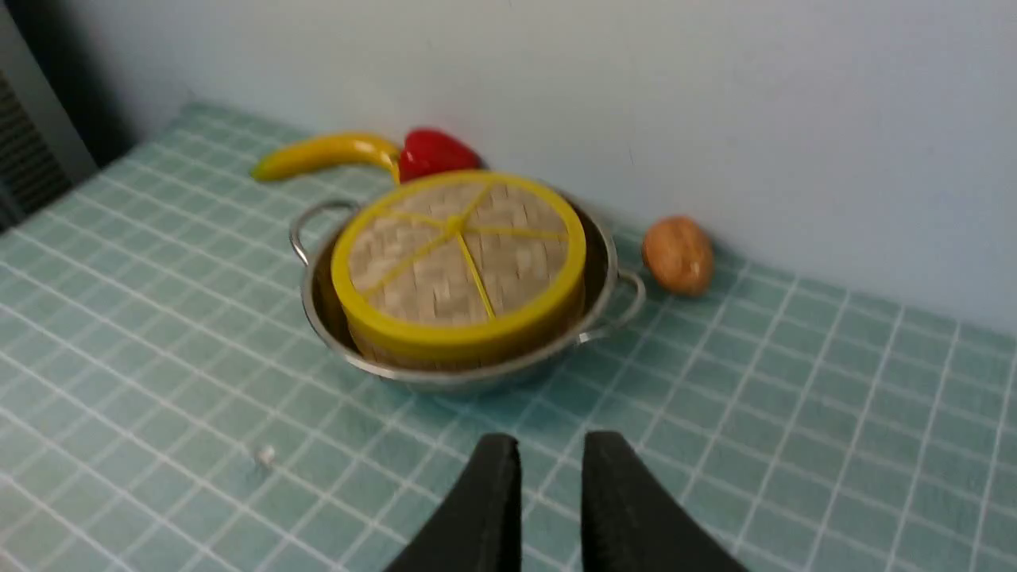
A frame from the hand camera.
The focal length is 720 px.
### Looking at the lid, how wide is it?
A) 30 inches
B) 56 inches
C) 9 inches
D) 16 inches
C

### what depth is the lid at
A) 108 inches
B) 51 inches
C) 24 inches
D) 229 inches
C

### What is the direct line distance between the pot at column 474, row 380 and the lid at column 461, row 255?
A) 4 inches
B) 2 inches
A

